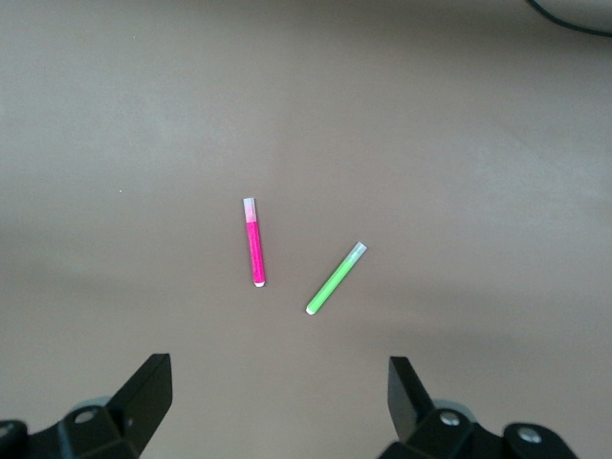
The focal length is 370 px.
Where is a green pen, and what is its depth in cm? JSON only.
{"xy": [337, 279], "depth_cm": 55.0}
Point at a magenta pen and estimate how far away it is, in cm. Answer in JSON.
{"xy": [253, 245], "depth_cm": 54.9}
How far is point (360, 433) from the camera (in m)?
0.588
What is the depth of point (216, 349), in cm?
57.5
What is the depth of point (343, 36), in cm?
52.6
